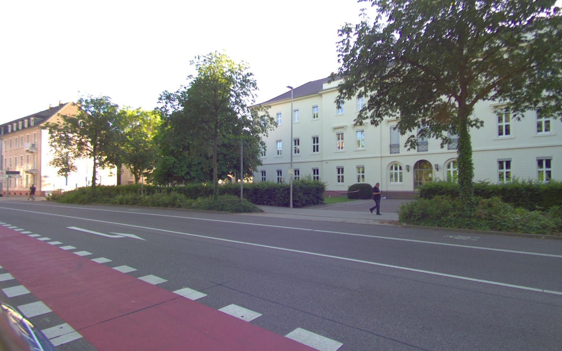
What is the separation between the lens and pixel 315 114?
4042 cm

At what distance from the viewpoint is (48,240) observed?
8.44 m

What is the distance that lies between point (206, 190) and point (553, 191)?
916 inches

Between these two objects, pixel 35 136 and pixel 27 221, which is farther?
pixel 35 136

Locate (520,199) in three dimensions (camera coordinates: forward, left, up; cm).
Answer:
(1462, -1116, -107)

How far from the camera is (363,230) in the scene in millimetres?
10520

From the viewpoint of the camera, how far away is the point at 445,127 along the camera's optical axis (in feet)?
47.8

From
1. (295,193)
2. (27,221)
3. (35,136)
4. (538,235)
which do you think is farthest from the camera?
(35,136)

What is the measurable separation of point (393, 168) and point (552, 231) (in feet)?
80.7

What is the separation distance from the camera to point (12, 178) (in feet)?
157

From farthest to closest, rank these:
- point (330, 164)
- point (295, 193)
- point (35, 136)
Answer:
point (35, 136), point (330, 164), point (295, 193)

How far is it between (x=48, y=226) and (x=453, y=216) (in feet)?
49.5

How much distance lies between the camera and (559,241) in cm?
841

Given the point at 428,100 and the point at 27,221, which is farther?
the point at 27,221

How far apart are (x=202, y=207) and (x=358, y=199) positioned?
53.4ft

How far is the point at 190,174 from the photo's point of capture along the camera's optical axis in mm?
32132

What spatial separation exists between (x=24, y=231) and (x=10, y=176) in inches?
1992

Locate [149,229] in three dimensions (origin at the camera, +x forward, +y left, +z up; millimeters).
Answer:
(10185, 4370, -1762)

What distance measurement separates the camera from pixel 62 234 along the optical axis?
9.38 metres

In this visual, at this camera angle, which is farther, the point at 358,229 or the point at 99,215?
the point at 99,215

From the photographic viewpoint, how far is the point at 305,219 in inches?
579

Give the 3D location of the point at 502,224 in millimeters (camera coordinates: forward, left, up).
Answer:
(10283, -7256, -1579)

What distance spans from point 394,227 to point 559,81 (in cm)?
644
